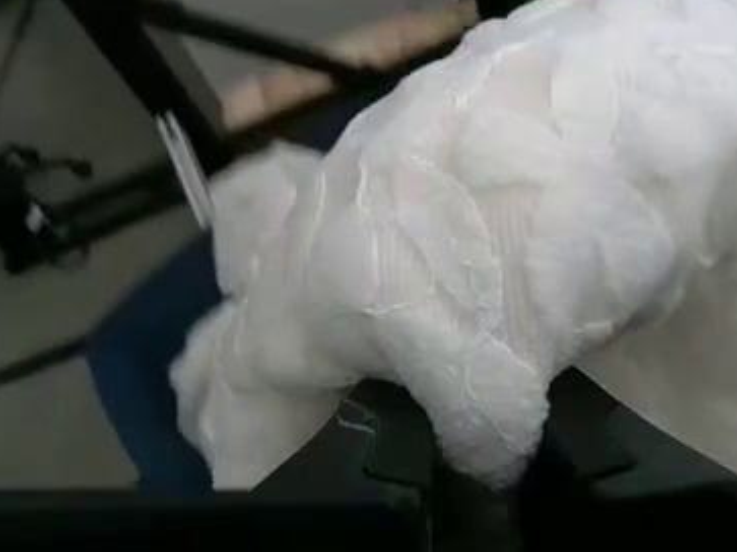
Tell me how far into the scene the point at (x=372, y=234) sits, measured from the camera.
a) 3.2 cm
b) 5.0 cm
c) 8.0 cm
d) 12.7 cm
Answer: c)
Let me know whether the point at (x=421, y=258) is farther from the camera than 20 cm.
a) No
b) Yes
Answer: a)
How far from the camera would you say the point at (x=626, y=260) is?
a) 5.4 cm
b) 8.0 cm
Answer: b)
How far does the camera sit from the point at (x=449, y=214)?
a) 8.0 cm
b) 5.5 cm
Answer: a)
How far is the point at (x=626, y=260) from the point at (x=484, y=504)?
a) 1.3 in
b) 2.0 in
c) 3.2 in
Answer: a)
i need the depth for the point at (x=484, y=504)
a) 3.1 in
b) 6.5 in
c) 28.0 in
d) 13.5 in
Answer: a)
